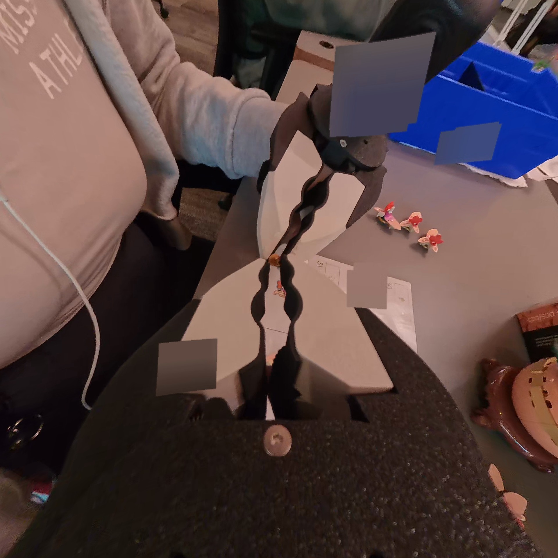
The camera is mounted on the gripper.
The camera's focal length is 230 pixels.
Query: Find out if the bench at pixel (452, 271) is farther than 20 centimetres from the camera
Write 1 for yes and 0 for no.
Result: 1
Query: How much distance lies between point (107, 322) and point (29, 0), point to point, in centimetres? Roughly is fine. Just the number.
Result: 23
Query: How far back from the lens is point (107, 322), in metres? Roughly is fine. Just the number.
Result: 0.24
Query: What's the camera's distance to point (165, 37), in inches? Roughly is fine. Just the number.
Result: 10
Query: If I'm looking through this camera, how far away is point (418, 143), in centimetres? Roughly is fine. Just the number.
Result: 42
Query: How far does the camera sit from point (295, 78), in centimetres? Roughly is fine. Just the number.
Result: 45
